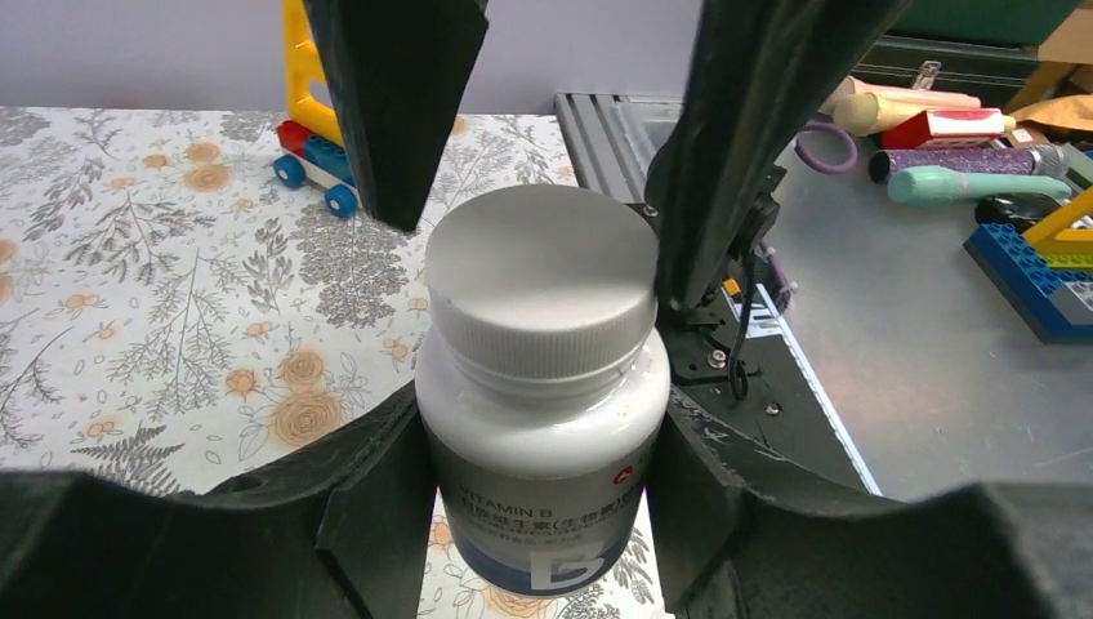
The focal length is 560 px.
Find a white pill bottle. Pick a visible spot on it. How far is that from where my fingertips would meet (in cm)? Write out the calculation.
Where the fingertips would meet: pixel (540, 385), depth ~ 14.9 cm
White pill bottle: pixel (544, 383), depth ~ 8.4 cm
Ahead = object depth - fingertip depth = 8.4 - 14.9 = -6.5 cm
Right of the fingertips ~ 0.1 cm
Down from the fingertips ~ -0.8 cm
Distance = sqrt(ahead**2 + right**2 + down**2) = sqrt((-6.5)**2 + 0.1**2 + (-0.8)**2) = 6.5 cm
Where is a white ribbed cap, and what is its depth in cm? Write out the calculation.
Location: (540, 252)
Edge pixels: (428, 282), (652, 282)
Size in pixels = 652 - 428 = 224 px
Real size ~ 3.5 cm
Distance from the camera = focal length * real size / size in pixels = 560 * 3.5 / 224 = 8.8 cm
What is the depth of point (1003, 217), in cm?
57.7
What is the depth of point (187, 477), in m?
0.33
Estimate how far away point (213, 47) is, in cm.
55.5
